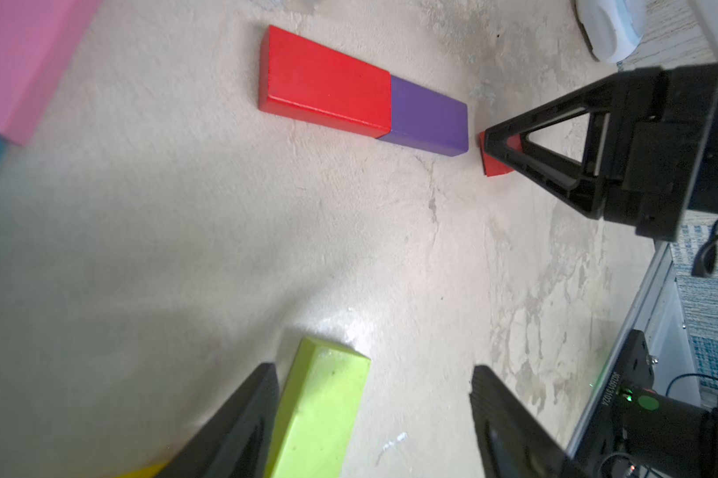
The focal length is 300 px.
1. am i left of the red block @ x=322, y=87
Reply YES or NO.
NO
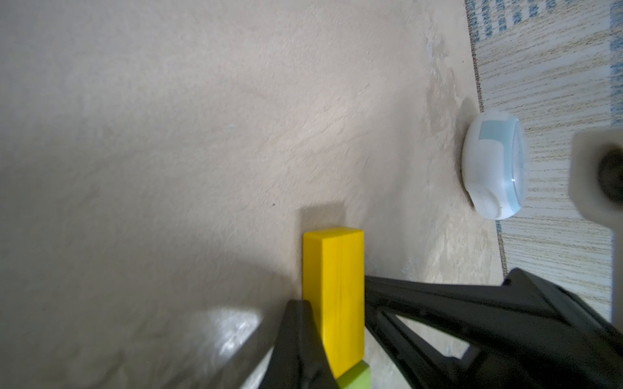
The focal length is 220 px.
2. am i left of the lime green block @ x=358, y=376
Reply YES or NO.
YES
